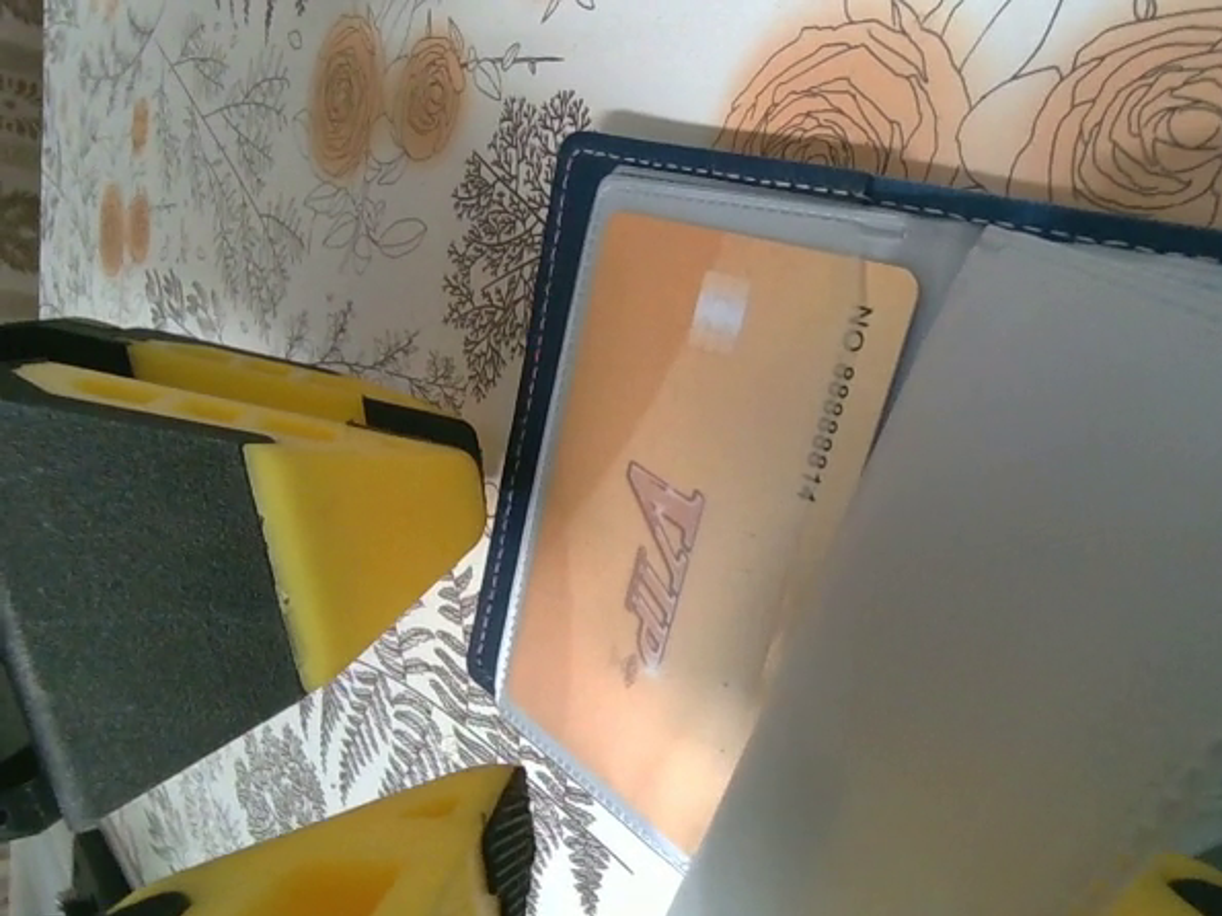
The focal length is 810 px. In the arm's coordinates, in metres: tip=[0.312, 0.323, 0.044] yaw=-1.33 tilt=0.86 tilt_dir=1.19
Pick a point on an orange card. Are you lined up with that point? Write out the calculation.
Orange card: pixel (680, 514)
Spot straight below the gripper: (750, 766)
Offset right in the picture ≈ -0.013 m
Offset up in the picture ≈ 0.033 m
Picture right, in the arm's axes = (cos(yaw), sin(yaw)) = (cos(-1.33), sin(-1.33)) = (0.238, -0.971)
Picture up, in the arm's axes = (-sin(yaw), cos(yaw)) = (0.971, 0.238)
Move = offset right × picture right + offset up × picture up = -0.013 × (0.238, -0.971) + 0.033 × (0.971, 0.238) = (0.029, 0.020) m
Target = tip + move = (0.312, 0.323) + (0.029, 0.020) = (0.341, 0.343) m
Distance to move = √(0.029² + 0.020²) = 0.035 m
Lined up (within 0.02 m)? 0.035 ≥ 0.02, so no
